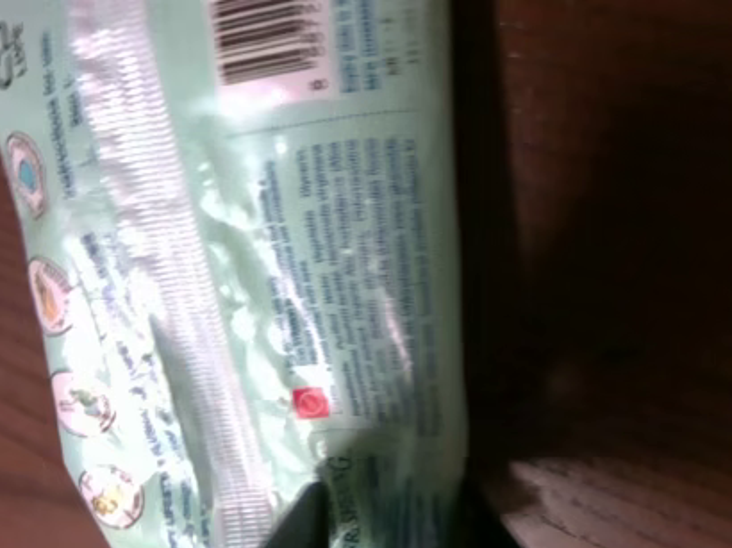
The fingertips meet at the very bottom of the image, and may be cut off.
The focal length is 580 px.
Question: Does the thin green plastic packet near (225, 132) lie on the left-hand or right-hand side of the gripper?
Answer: left

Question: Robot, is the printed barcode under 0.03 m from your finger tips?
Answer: No.

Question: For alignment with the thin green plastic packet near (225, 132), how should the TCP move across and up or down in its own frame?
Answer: 0.020 m left, 0.062 m up.

